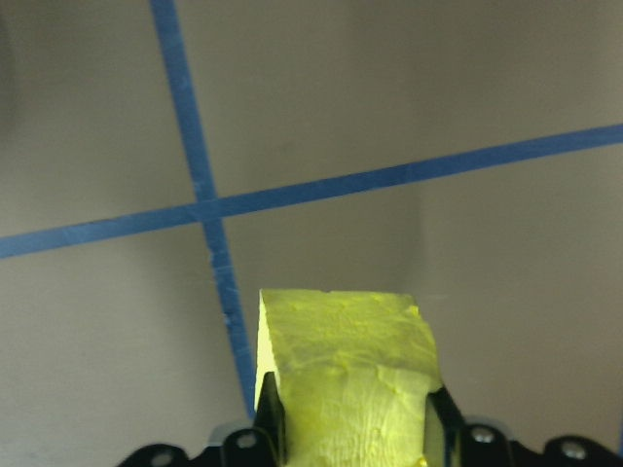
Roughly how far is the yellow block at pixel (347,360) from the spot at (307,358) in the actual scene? 1.2 cm
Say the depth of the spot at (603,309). 26.9 cm
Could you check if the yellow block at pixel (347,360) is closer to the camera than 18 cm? Yes
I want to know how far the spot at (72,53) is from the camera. 18.7 cm
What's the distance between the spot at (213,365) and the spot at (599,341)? 23.4 cm
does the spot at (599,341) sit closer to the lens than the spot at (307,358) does No
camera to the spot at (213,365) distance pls 24.8 cm
